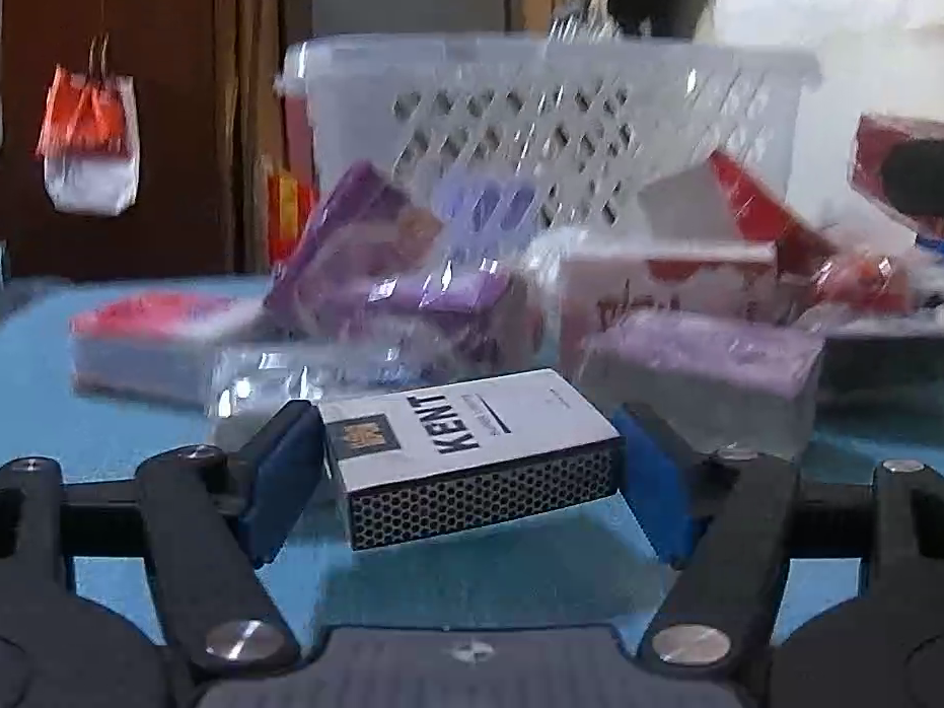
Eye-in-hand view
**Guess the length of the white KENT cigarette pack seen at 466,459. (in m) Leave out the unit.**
0.051

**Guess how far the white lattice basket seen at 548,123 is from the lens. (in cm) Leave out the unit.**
34.6

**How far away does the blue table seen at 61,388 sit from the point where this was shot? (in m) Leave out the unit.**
0.268

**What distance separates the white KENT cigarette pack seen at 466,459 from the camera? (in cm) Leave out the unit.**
12.8

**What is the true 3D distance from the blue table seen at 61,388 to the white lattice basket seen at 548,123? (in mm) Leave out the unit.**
243

